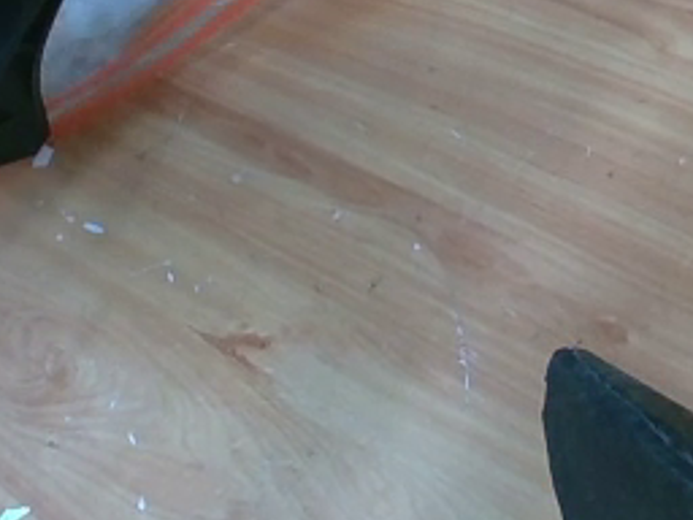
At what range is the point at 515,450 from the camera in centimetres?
29.6

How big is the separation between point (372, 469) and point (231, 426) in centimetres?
4.7

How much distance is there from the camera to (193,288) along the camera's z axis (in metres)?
0.344

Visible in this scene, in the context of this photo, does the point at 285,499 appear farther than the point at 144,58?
No

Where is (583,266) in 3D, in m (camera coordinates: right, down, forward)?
(0.068, 0.002, 0.312)

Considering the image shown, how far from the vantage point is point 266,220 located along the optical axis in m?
0.347

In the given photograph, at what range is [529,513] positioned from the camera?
288 mm

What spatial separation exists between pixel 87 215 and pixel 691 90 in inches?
8.00

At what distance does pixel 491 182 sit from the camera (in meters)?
0.331

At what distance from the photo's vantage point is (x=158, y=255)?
352 mm

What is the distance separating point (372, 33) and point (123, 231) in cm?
11.0

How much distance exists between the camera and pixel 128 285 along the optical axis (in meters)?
0.351

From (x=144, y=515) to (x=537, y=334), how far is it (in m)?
0.128

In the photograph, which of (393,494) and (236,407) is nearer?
(393,494)

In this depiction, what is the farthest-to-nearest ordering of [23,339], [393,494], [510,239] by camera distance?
[23,339], [510,239], [393,494]

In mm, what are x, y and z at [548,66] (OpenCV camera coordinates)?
(64, -62, 342)

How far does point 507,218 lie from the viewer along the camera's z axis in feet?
1.063

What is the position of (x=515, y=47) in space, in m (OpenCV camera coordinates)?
(0.055, -0.070, 0.348)

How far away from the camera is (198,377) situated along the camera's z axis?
33.0 centimetres

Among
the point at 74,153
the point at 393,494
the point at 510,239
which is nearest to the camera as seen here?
the point at 393,494

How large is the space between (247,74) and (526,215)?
0.379 ft

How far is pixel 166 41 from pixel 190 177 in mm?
56
